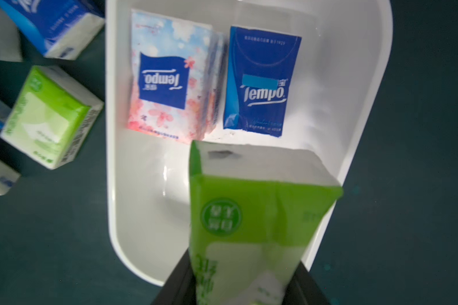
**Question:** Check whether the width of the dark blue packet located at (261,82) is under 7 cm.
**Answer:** yes

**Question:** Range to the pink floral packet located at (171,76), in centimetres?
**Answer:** Roughly 13.0 cm.

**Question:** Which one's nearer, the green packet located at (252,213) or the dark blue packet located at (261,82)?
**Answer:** Looks like the green packet.

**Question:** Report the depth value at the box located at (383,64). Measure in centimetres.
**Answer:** About 11.5 cm from the camera.

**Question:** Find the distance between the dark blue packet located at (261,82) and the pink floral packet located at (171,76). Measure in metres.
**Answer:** Straight line: 0.062 m.

